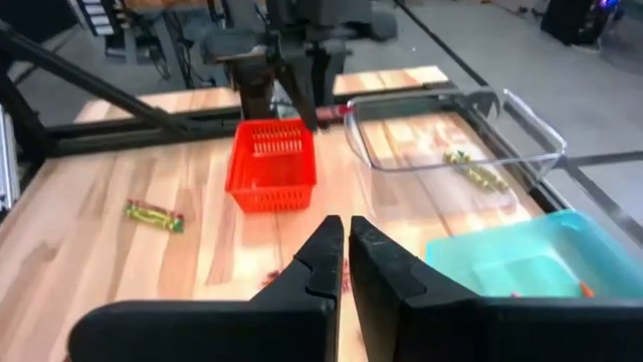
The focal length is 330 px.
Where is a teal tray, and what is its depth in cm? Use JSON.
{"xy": [529, 257], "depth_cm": 37.5}
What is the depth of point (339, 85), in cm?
69.1
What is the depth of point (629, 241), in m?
1.343
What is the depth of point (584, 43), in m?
2.773
